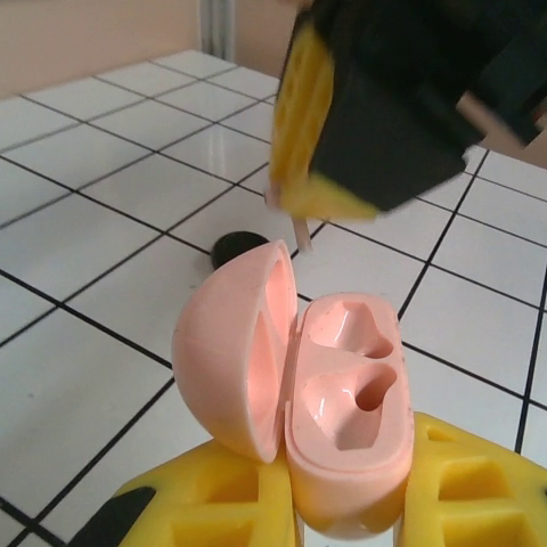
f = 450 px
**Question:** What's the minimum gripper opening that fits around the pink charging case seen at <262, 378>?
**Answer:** To fit around the pink charging case seen at <262, 378>, the fingers should spread 4.3 cm.

